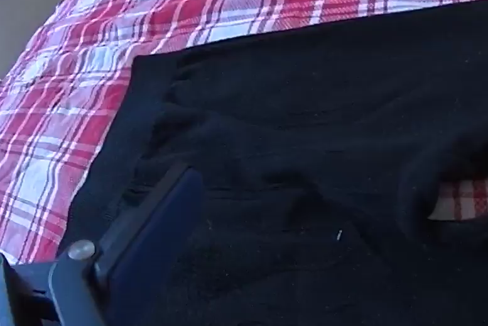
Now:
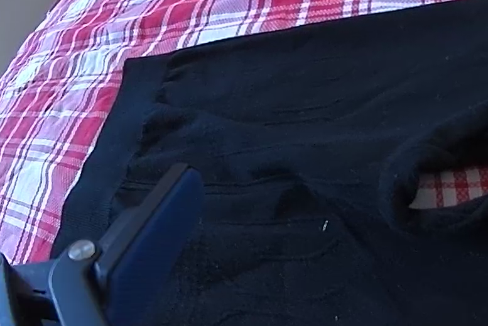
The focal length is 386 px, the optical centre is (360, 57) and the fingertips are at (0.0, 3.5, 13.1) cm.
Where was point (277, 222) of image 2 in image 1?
[290, 230]
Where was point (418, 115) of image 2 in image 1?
[436, 120]
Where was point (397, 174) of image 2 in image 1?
[417, 184]
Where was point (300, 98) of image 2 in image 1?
[314, 99]
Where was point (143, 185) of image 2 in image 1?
[149, 187]
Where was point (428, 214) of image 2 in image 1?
[447, 226]
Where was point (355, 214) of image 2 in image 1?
[372, 224]
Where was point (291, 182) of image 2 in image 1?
[304, 189]
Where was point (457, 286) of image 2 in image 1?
[473, 299]
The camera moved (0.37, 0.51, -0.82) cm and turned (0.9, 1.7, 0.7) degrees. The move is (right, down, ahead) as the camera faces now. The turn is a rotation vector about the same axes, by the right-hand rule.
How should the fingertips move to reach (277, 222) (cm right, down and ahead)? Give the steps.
In image 1: (290, 230)
Lens distortion: too large to triangulate
Estimated depth ~ 18.6 cm
Right of the camera ~ -4.3 cm
Down from the camera ~ 8.6 cm
From the fingertips = (right, down, depth) - fingertips = (-4.3, 8.6, 18.6) - (0.0, 3.5, 13.1) = (-4.3, 5.1, 5.5) cm
Between the fingers? no
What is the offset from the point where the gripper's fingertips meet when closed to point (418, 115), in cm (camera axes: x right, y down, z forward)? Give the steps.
In image 1: (436, 120)
Lens distortion: too large to triangulate
Estimated depth ~ 23.0 cm
Right of the camera = (x - centre x) * depth / focal length = (418 - 360) * 23.0 / 386 = 3.5 cm
Down from the camera = (y - centre y) * depth / focal length = (115 - 57) * 23.0 / 386 = 3.5 cm
From the fingertips = (right, down, depth) - fingertips = (3.5, 3.5, 23.0) - (0.0, 3.5, 13.1) = (3.5, 0.0, 9.9) cm
Between the fingers? no
